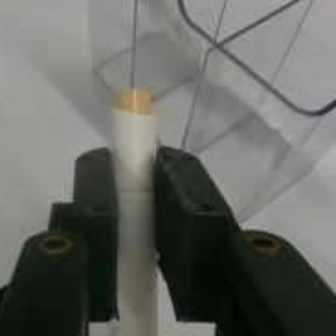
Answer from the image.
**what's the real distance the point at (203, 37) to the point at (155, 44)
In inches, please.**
~1.3 in

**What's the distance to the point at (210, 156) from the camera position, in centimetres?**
~18.7 cm

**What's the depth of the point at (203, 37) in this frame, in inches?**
~5.6 in

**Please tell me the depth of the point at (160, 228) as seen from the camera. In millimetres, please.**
~96 mm

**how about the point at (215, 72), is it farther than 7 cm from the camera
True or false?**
True

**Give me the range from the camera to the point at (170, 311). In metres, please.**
~0.176 m

